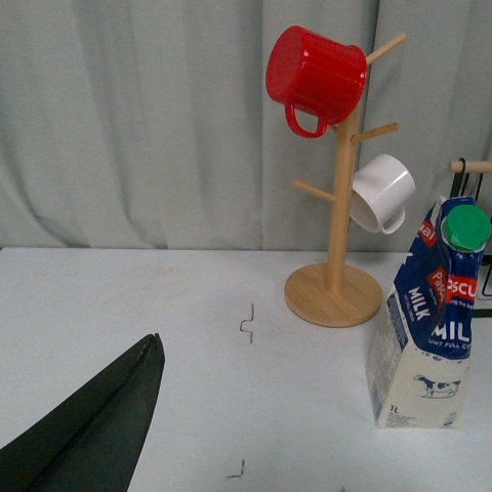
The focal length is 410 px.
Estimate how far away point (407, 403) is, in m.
0.341
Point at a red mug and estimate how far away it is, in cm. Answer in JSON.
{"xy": [315, 69], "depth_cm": 33.9}
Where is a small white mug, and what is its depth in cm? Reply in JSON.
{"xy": [381, 192], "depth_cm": 45.6}
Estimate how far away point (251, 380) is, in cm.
41.5
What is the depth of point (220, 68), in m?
0.458
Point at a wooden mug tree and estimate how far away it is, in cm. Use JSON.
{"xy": [339, 205], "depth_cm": 45.3}
